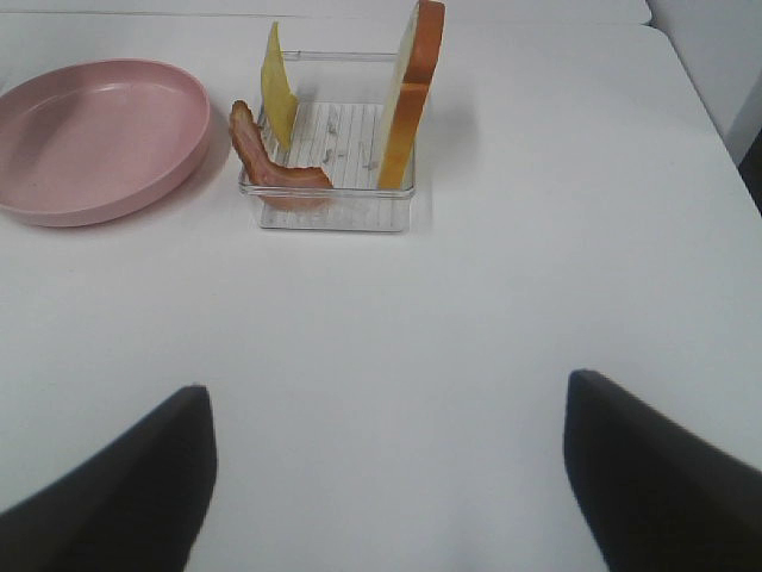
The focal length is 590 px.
If pixels are streamed from the bottom row upward, does the smooth bacon strip at pixel <266, 173> arrive before the toy bread slice at pixel <417, 56>?
yes

If this photo were mirrored left to right, would the smooth bacon strip at pixel <266, 173> end up on the right half?
yes

Going sideways from the left border of the picture to the smooth bacon strip at pixel <266, 173>, would the path cross the toy bread slice at pixel <417, 56>'s horizontal position?
no

